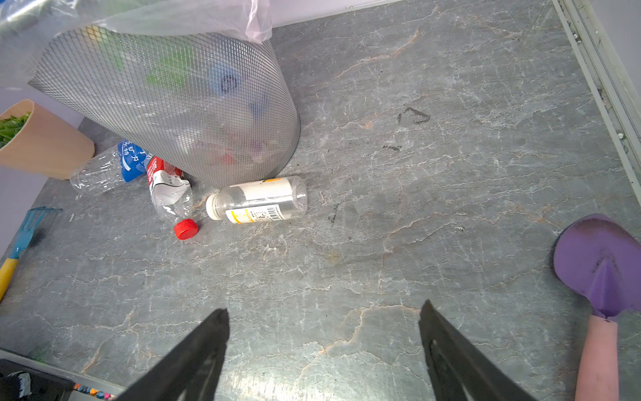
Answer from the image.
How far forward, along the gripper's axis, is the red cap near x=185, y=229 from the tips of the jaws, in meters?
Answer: ~0.240 m
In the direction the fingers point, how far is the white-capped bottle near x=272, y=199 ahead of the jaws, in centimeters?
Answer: ~21.2 cm
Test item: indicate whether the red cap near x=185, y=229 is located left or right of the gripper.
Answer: Left
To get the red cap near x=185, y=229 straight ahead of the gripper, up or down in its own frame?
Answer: Down
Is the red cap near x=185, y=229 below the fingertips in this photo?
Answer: No
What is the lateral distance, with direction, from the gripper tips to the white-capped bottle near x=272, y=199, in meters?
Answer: Left: 0.067 m
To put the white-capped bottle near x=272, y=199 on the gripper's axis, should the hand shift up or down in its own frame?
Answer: Down
